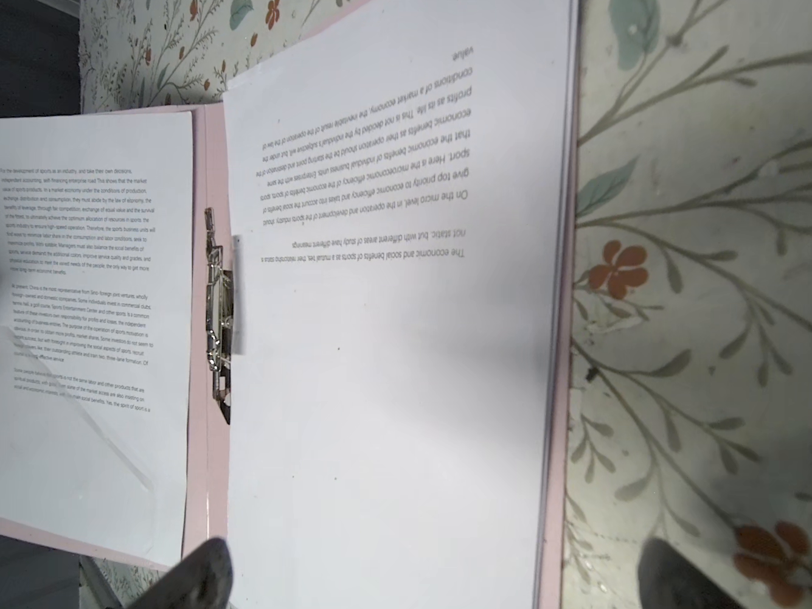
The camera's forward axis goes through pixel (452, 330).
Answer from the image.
Using camera axes x forward, y left, z up, what displacement in meters would take the gripper's fingertips to the metal clip? 0.159, 0.133, 0.078
